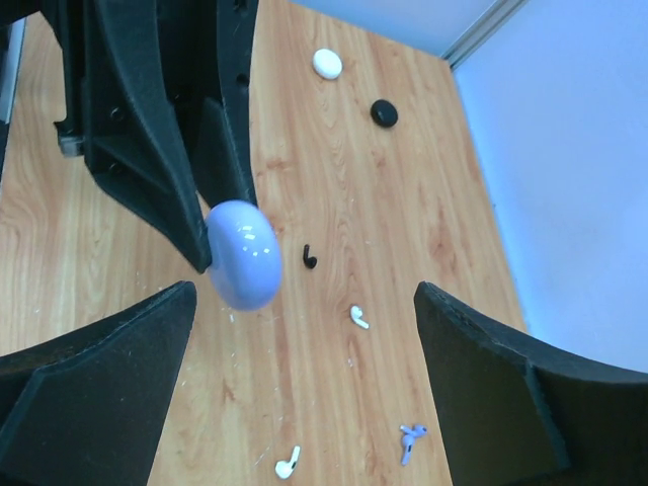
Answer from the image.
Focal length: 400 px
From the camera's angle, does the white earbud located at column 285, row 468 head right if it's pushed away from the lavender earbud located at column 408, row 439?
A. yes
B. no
B.

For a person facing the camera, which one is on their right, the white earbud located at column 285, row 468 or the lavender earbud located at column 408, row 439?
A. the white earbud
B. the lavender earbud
A.

